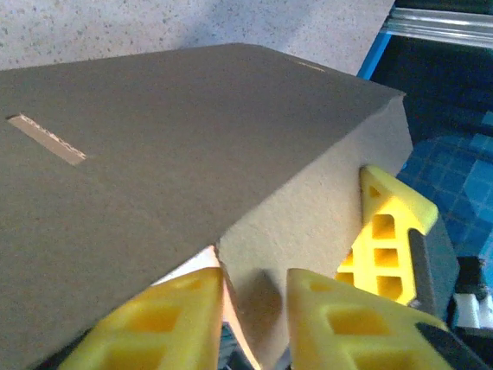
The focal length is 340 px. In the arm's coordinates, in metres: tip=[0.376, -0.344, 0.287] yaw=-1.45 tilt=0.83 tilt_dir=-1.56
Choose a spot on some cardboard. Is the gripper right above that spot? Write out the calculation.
Cardboard: pixel (232, 147)
Where the gripper would land: (255, 285)
Error right in the picture: about 0.026 m (measured in the arm's xy plane; from this camera angle, the point appears left of the landing spot)
Error up in the picture: about 0.019 m
Picture right, in the arm's axes = (cos(yaw), sin(yaw)) = (cos(-1.45), sin(-1.45)) = (0.121, -0.993)
Picture up, in the arm's axes = (-sin(yaw), cos(yaw)) = (0.993, 0.121)
Move = error right * picture right + error up * picture up = 0.026 * (0.121, -0.993) + 0.019 * (0.993, 0.121) = (0.022, -0.024) m
New position = tip + move = (0.376, -0.344) + (0.022, -0.024) = (0.398, -0.368) m
Distance to move = sqrt(0.022^2 + (-0.024)^2) = 0.033 m
Lined up (within 0.02 m)? 0.033 >= 0.02, so no
